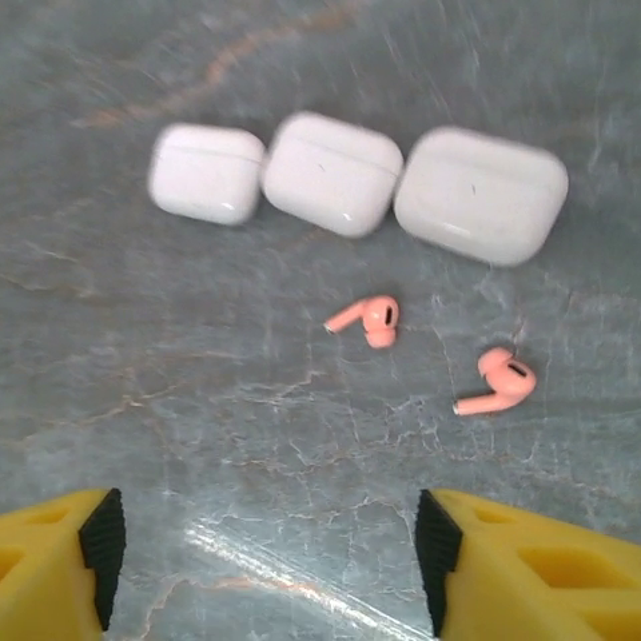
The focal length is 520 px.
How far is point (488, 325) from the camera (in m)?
0.210
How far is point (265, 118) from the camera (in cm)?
25.8
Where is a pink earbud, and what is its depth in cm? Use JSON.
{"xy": [512, 381], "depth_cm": 19.2}
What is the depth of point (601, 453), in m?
0.191
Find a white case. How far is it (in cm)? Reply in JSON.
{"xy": [482, 196], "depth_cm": 19.5}
